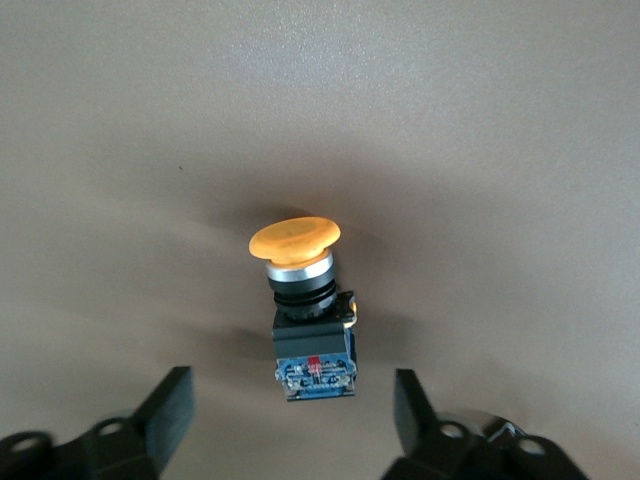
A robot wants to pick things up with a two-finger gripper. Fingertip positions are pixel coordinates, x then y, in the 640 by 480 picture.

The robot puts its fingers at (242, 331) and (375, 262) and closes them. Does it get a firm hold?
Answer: Yes

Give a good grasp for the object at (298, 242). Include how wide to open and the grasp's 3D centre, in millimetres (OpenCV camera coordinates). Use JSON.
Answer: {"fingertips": [[255, 309], [378, 295]], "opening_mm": 60, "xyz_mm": [-3, 29, 184]}

